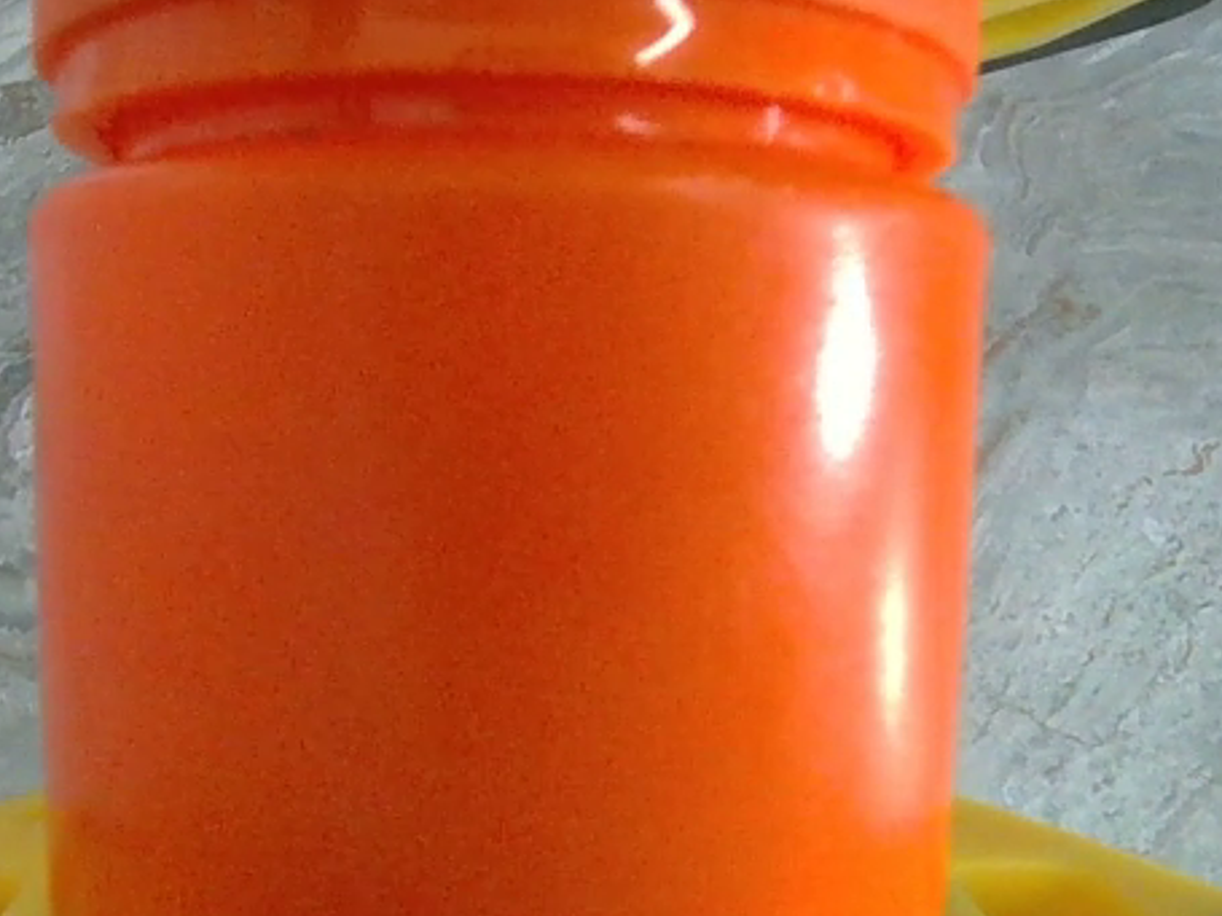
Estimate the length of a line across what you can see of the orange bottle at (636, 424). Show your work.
True span ≈ 5.0 cm
Endpoints: (41, 424), (970, 424)
Apparent span = 970 − 41 = 929 px
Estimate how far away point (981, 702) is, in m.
0.225
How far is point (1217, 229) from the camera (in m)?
0.277
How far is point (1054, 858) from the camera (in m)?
0.069
